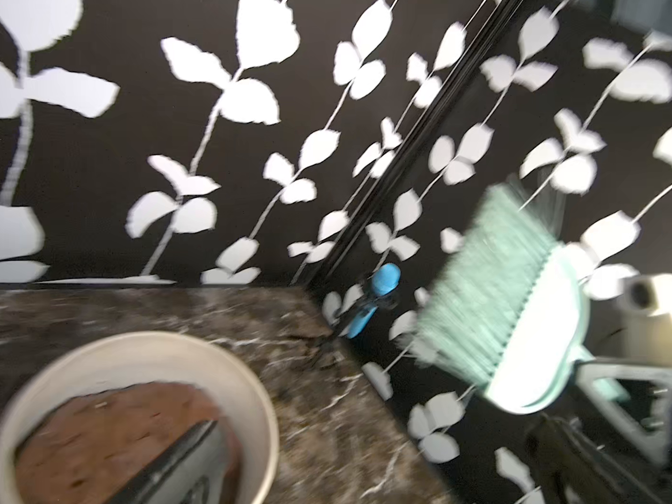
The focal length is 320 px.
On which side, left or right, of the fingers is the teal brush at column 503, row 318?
right
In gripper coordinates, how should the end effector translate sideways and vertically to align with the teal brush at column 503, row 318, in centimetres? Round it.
8 centimetres to the right; 5 centimetres down
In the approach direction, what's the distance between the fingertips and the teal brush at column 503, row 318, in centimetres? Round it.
around 11 centimetres
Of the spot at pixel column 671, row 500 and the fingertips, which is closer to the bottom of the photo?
the spot at pixel column 671, row 500
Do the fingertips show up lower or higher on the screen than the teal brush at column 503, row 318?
lower
